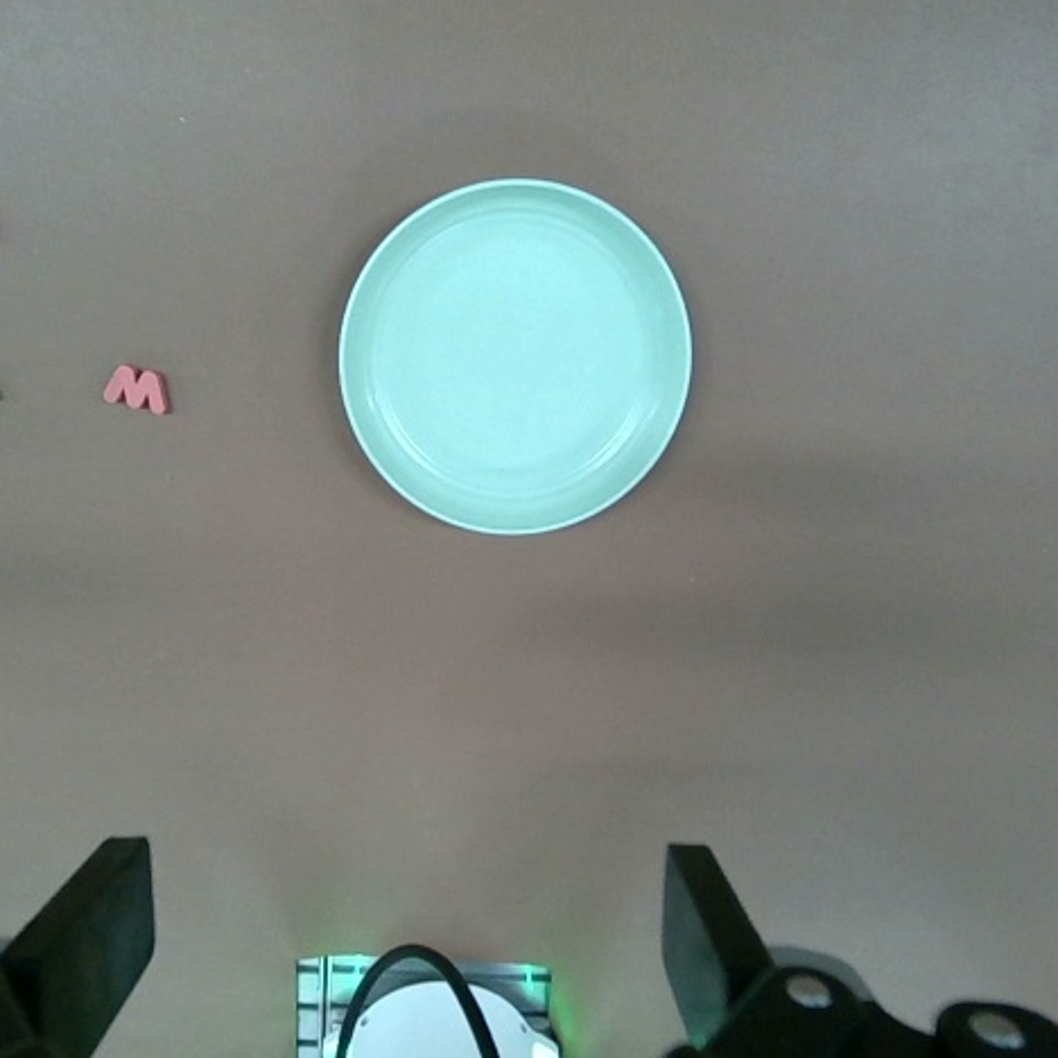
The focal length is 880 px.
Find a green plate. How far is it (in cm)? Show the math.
Pixel: (516, 358)
Edge pixels: (514, 179), (514, 534)
Span in the image = 534 - 179 = 355 px
Actual span ≈ 19.9 cm
Distance = focal length × actual span / span in the image = 880 × 19.9 / 355 = 49.3 cm
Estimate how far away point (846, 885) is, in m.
0.657
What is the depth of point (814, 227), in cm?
49.2
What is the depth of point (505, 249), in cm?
48.6
